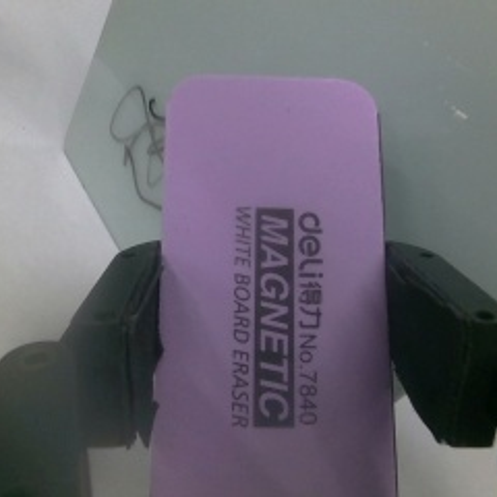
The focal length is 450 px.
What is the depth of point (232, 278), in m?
0.082
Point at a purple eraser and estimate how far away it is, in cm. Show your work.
Location: (272, 429)
Opposite edges: (162, 286), (384, 286)
Size in the image = 384 - 162 = 222 px
Real size: about 4.1 cm
Depth = focal length * real size / size in the image = 450 * 4.1 / 222 = 8.3 cm
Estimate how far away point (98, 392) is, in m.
0.068
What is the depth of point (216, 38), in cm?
17.0
